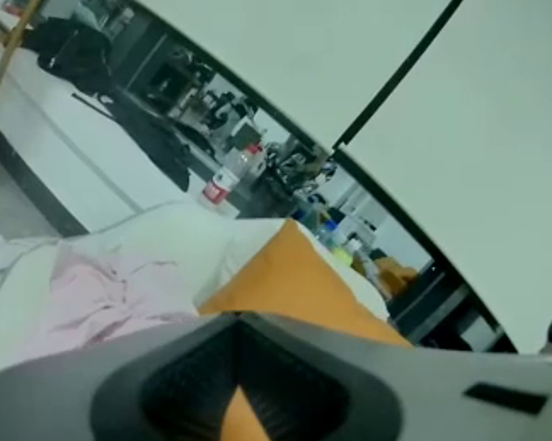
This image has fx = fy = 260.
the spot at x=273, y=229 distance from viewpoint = 531 mm
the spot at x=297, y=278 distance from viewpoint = 416 mm
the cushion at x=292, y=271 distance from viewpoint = 420 mm
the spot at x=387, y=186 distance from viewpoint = 805 mm
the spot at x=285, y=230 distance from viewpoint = 467 mm
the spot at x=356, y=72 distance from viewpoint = 702 mm
